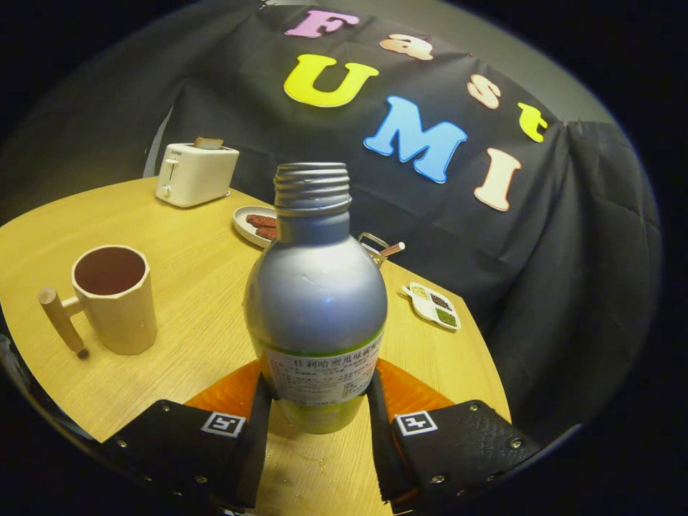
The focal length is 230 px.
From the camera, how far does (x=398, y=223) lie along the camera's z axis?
2.474ft

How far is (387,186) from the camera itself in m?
0.716

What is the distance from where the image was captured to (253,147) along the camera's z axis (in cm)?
71.2

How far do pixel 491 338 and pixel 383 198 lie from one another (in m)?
0.665

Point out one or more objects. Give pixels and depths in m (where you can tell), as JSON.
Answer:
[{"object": "table", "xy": [188, 251], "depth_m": 0.329}, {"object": "bottle", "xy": [315, 301], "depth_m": 0.071}, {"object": "plate", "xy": [249, 229]}, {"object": "orange coaster", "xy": [410, 390], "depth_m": 0.095}, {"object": "small divided dish", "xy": [431, 306], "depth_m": 0.485}]

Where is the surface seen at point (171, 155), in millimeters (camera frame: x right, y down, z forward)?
(-372, -271, 366)

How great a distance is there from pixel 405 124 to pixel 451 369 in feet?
2.522

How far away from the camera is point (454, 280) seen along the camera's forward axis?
78.7cm

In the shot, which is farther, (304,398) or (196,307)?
(196,307)

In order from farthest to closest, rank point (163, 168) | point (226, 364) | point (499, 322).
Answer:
point (499, 322)
point (163, 168)
point (226, 364)

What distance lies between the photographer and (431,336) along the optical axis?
0.392 meters

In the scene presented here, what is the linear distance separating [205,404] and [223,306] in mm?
213

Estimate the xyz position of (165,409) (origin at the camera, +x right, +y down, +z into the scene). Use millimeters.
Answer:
(-69, 69, 52)

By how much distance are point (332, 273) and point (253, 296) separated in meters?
0.030

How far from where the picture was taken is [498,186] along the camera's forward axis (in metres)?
0.639

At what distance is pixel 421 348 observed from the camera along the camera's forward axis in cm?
34.9

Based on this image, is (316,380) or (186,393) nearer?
(316,380)

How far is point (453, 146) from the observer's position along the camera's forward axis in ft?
2.065
